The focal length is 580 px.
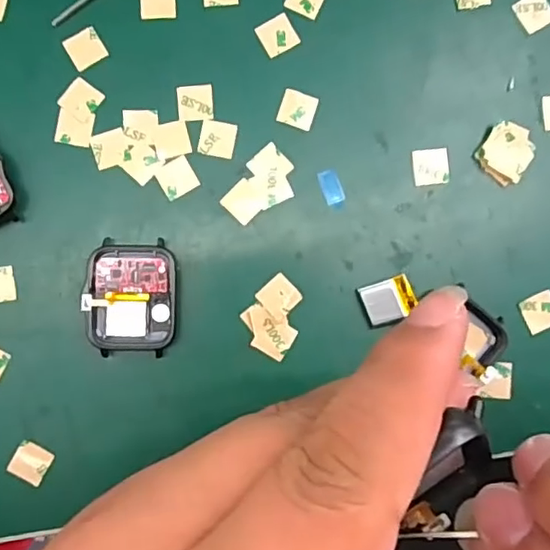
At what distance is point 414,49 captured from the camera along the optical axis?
10.20 inches

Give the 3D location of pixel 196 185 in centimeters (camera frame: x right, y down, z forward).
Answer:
(-3.4, -3.9, 24.8)

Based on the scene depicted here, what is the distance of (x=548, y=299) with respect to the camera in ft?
0.860

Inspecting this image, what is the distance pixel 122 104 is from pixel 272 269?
9.8 centimetres

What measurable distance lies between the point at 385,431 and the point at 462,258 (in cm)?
17.2

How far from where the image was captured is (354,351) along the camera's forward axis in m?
0.252

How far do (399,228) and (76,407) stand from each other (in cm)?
16.1

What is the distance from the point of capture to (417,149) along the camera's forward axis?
25.8 centimetres

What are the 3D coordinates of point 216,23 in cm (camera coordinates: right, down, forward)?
(-2.6, -11.2, 25.0)

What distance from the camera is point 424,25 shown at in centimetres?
25.9

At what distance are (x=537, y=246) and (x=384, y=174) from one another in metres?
0.074

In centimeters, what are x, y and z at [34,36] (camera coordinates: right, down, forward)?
(-10.6, -10.5, 24.2)

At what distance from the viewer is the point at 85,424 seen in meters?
0.244

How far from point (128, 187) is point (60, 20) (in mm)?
80

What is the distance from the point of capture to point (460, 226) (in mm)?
260

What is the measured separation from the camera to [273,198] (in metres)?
0.252

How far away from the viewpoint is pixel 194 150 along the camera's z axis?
0.249m

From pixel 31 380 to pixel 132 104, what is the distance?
0.128 meters
